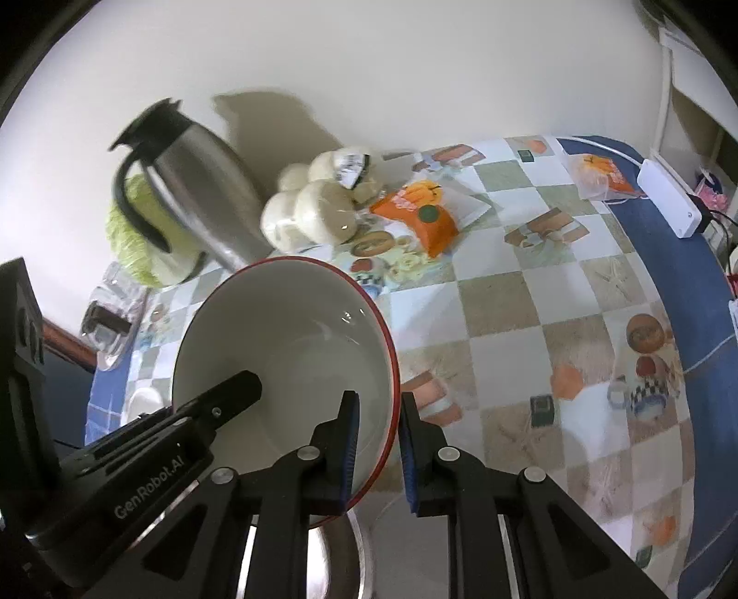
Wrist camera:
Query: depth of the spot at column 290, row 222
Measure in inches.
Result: 12.0 inches
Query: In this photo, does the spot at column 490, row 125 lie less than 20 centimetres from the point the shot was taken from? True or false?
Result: False
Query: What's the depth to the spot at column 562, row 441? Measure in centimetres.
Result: 17.4 centimetres
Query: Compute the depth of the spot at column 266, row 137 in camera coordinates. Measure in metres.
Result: 0.335 metres
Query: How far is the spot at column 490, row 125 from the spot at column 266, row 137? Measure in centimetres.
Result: 33.6 centimetres
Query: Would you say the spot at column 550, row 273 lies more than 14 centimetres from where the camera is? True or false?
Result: True
